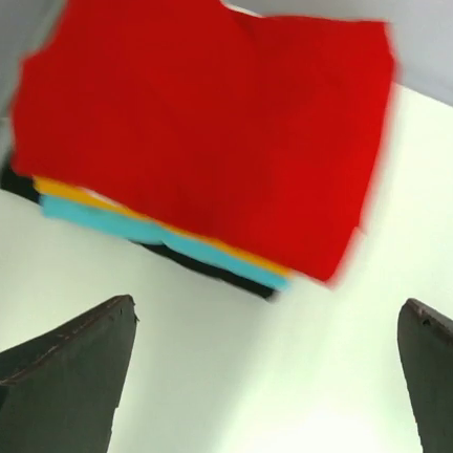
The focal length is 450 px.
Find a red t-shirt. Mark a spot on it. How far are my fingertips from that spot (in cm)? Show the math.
Where the fingertips would meet: pixel (261, 310), depth ≈ 14.9 cm
Red t-shirt: pixel (207, 114), depth ≈ 34.0 cm
Forward = object depth - fingertip depth = 34.0 - 14.9 = 19.1 cm
Right of the fingertips ≈ -4.1 cm
Down from the fingertips ≈ -12.2 cm
Total distance = √(forward² + right² + down²) = √(19.1² + (-4.1)² + (-12.2)²) = 23.0 cm
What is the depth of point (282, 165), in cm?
33.0
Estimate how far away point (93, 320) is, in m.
0.119
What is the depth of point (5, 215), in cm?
40.3
